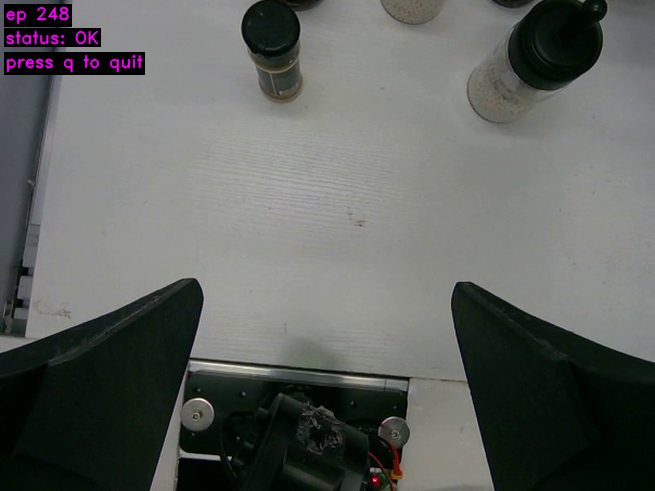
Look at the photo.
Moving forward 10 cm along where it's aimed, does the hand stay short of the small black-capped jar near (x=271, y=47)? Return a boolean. True
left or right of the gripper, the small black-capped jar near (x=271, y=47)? The answer is left.
